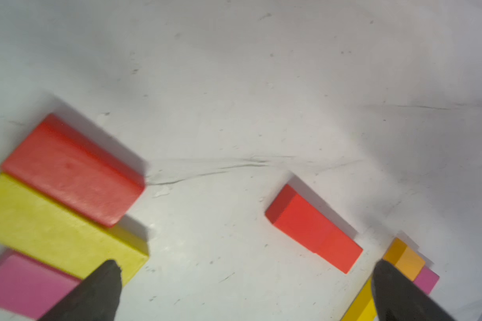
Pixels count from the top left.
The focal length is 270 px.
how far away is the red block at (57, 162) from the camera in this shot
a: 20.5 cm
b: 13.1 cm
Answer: b
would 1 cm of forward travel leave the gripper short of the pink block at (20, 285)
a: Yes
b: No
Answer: a
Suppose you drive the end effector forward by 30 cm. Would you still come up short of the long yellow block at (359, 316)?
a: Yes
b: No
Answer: b
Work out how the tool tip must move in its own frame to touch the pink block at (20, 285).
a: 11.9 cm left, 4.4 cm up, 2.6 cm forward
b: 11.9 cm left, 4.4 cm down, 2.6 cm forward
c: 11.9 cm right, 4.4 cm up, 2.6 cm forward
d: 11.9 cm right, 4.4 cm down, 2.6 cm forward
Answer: b
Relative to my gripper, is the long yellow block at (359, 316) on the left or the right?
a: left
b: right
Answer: b
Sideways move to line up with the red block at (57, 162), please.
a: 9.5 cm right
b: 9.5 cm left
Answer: b
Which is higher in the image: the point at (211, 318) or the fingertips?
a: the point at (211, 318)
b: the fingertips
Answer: b
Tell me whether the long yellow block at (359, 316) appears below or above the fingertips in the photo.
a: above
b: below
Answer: b
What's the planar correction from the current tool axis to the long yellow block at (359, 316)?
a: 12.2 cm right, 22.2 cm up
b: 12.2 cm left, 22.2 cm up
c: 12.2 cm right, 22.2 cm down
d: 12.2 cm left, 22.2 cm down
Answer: c
